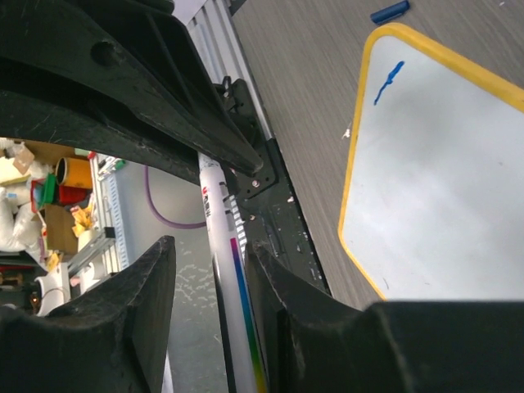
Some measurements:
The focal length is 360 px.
Question: How much left-right adjustment before the fingers are lined up with the whiteboard @ (453,220)?
Answer: 6.0 in right.

Question: In 3D, how far are the fingertips from the short curling blue stroke?
Answer: 6.2 in.

Question: What's the along-axis gap between the gripper tips and the whiteboard @ (453,220)?
Answer: 1.9 in.

